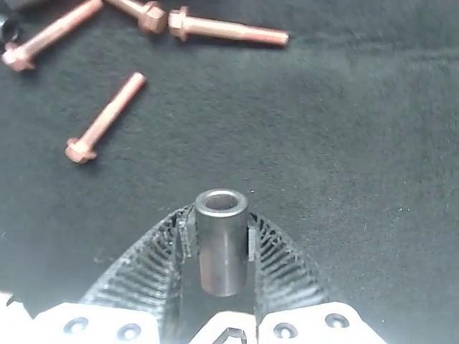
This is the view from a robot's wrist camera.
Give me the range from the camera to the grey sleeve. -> approximately 12.1 cm
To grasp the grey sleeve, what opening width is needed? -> approximately 2.0 cm
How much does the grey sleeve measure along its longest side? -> approximately 4.5 cm
